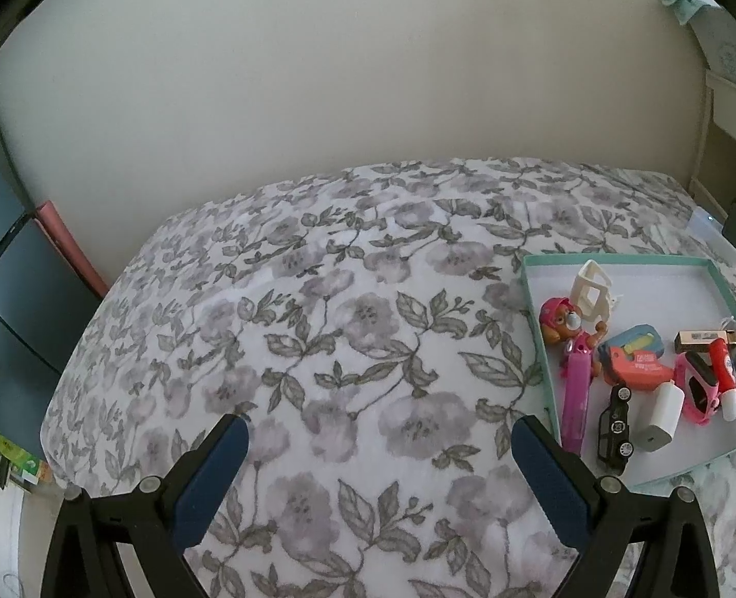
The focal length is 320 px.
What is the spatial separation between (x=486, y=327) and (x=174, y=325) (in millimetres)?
418

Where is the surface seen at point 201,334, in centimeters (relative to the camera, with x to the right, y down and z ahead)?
(-22.2, 4.3, 37.6)

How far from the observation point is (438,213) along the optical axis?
0.405 m

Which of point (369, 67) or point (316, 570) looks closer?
point (316, 570)

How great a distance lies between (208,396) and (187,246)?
400mm

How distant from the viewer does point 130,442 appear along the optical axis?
284 mm

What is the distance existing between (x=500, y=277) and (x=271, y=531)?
32.9cm

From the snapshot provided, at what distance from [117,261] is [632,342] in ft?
5.105

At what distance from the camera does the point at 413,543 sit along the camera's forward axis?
0.172 meters

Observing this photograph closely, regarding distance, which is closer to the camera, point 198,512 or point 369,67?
point 198,512

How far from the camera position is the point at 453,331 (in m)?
0.288

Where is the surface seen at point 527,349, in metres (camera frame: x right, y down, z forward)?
(0.143, 0.043, 0.255)

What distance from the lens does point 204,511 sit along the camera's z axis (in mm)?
65

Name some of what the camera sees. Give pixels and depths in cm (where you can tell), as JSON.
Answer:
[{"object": "teal-rimmed white tray", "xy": [661, 297]}, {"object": "flowered bedspread", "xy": [327, 334], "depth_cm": 32.2}, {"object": "white charger cube", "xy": [662, 421]}, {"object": "black toy car", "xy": [616, 429], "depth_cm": 15.7}]

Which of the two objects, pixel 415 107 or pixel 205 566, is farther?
pixel 415 107

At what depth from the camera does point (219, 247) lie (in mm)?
523

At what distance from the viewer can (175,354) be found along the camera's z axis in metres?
0.365

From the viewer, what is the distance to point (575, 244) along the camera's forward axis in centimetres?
32.1
